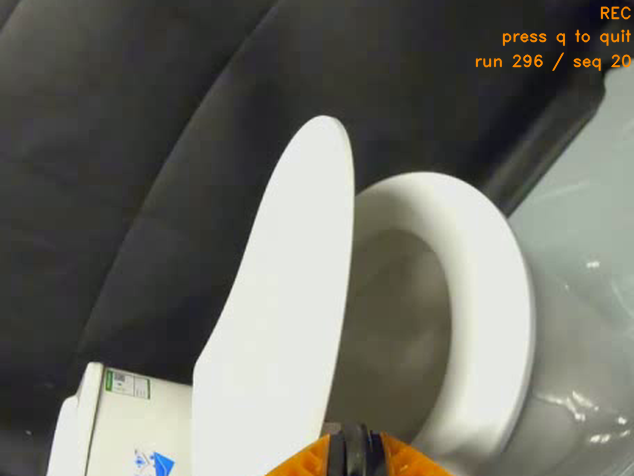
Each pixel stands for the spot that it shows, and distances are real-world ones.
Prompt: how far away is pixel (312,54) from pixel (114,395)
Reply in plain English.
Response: Somewhere around 627 mm.

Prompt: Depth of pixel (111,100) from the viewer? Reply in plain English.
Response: 629 mm from the camera.

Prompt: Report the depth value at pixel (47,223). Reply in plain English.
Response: 693 mm from the camera.

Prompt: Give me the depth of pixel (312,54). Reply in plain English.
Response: Roughly 660 mm.

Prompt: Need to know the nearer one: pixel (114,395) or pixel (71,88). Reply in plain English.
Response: Pixel (114,395) is nearer.

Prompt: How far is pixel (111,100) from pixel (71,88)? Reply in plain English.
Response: Somewhere around 74 mm.

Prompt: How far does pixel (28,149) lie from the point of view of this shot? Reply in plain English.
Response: Somewhere near 628 mm.

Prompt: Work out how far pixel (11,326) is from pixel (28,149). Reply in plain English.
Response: Around 416 mm, point to point.

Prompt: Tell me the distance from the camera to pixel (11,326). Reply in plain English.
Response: 762 mm, roughly.

